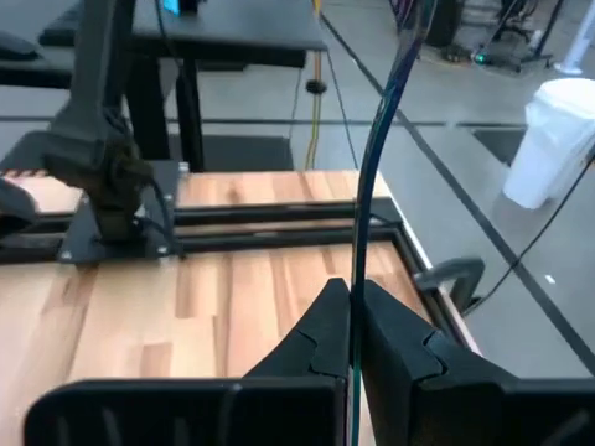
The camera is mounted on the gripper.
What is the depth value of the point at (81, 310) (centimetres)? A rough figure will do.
45 centimetres.

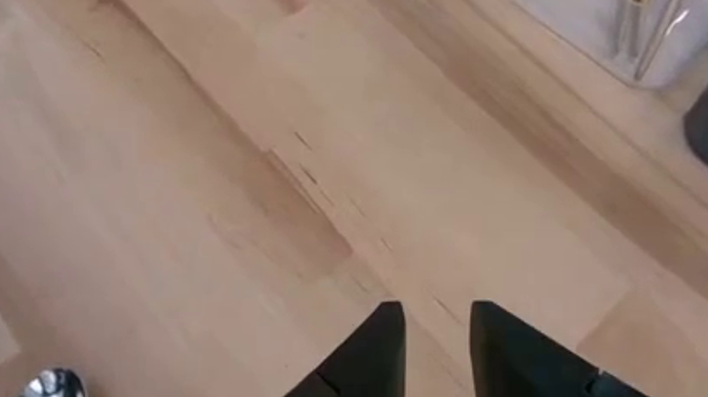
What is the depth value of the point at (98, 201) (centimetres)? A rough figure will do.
28 centimetres.

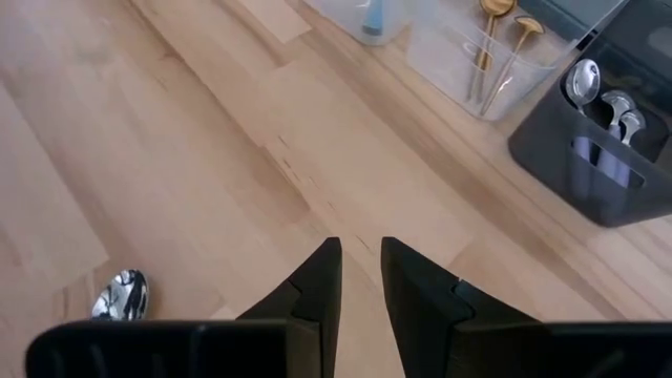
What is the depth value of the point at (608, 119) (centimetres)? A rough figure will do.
35 centimetres.

